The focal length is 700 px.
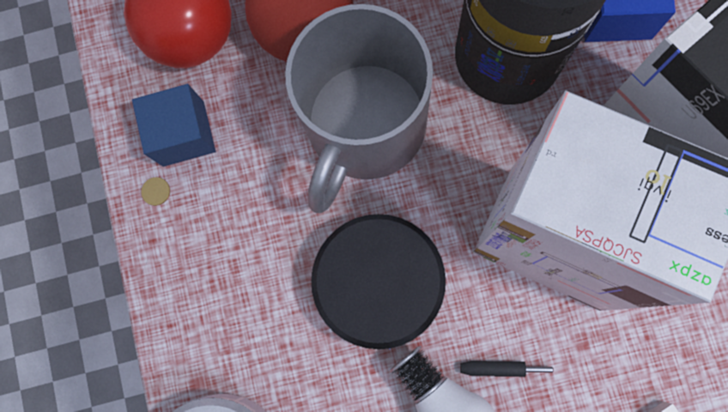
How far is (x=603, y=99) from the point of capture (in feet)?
1.58

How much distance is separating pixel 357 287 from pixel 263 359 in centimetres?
8.7

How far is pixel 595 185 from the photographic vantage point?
0.996ft

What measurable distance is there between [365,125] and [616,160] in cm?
21.3

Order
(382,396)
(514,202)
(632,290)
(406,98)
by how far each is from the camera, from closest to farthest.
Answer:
(514,202) → (632,290) → (382,396) → (406,98)

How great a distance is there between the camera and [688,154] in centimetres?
30.4

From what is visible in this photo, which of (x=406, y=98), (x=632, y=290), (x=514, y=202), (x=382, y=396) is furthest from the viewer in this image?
(x=406, y=98)

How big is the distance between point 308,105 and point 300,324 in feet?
0.48

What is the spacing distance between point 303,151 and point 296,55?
96 mm

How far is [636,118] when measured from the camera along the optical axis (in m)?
0.40

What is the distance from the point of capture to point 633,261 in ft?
0.97

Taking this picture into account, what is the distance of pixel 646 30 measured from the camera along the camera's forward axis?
470 millimetres

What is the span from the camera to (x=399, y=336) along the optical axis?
0.43 meters

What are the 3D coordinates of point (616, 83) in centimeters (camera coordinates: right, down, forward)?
(17.5, -8.5, 48.3)

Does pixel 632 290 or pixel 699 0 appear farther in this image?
pixel 699 0

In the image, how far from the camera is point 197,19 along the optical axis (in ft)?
1.47

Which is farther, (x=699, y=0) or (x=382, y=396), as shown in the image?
(x=699, y=0)

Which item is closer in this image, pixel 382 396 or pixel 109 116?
pixel 382 396

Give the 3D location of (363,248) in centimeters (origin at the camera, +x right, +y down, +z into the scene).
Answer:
(0.0, 2.7, 43.8)

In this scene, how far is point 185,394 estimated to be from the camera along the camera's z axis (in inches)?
18.25

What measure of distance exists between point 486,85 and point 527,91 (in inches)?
1.07

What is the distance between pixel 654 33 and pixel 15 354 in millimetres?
1022

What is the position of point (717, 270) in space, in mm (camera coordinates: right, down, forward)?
(149, 27, 295)
